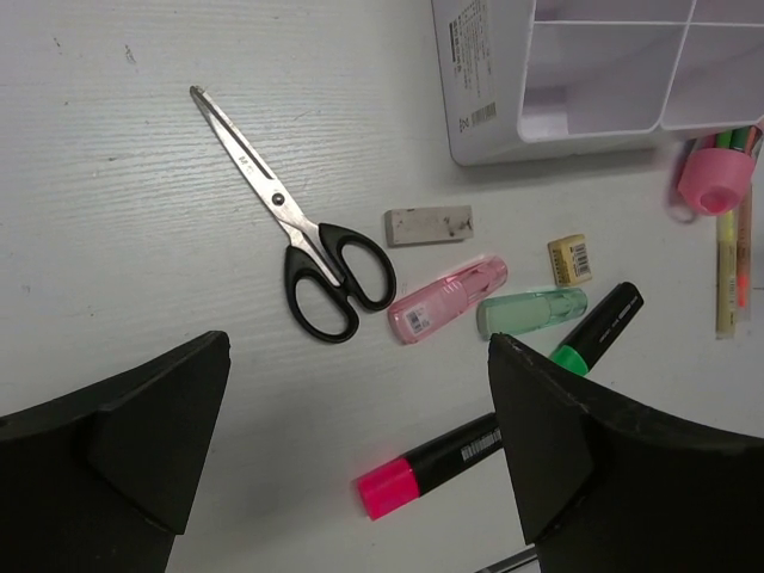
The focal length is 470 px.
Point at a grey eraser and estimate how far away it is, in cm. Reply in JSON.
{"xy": [429, 226], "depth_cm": 28.1}
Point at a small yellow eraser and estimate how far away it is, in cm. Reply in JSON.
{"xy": [570, 260], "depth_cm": 31.7}
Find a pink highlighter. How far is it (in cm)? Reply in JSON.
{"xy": [425, 469], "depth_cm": 28.5}
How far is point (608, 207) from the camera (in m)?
0.34
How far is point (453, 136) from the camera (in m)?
0.29
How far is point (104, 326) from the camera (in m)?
0.23
